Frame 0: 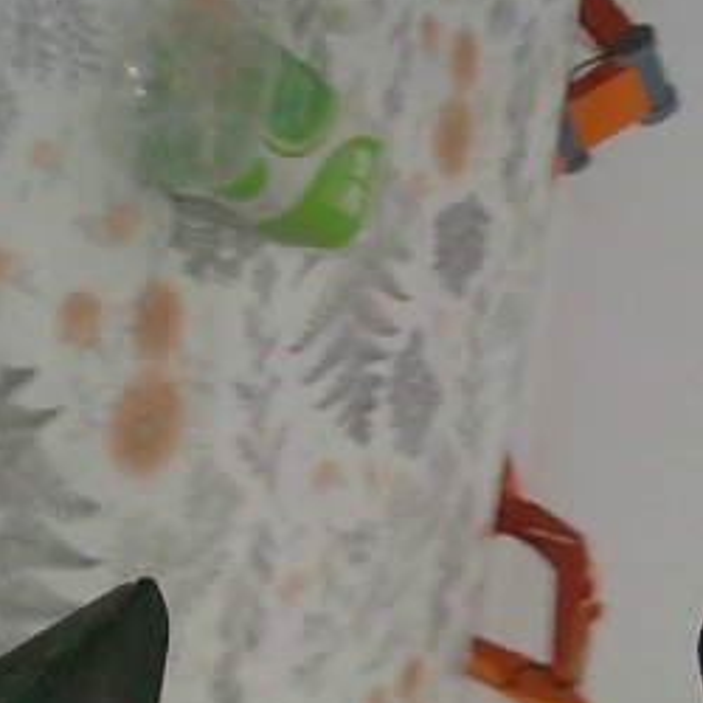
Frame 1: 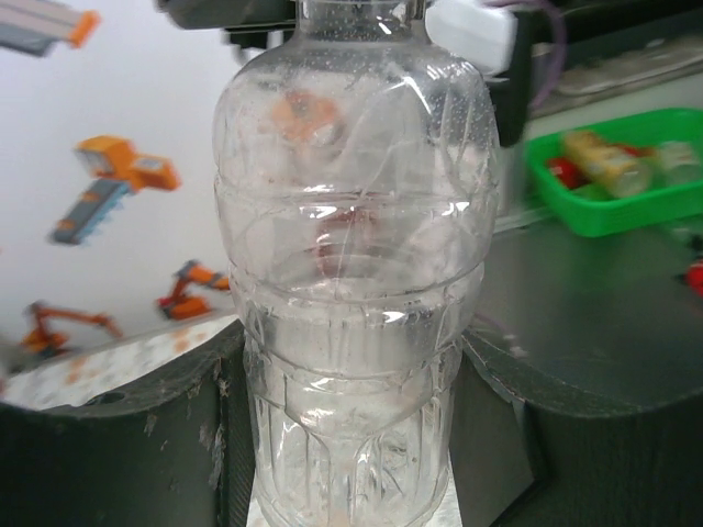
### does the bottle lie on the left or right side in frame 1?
right

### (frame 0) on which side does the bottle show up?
left

